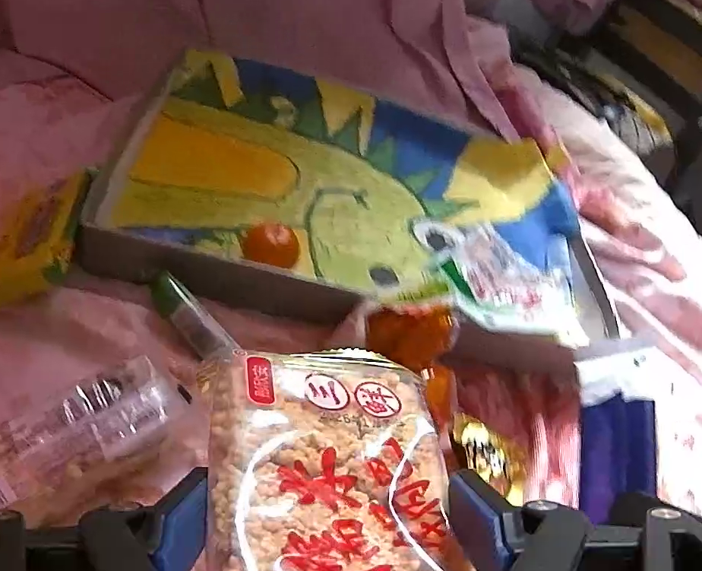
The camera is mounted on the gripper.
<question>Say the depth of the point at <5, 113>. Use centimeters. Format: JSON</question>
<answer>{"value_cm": 33.5}</answer>
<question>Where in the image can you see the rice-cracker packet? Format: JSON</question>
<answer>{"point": [330, 486]}</answer>
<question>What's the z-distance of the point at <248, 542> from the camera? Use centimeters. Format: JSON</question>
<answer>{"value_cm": 11.6}</answer>
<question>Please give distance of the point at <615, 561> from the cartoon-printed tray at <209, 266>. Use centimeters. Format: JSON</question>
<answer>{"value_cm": 23.4}</answer>
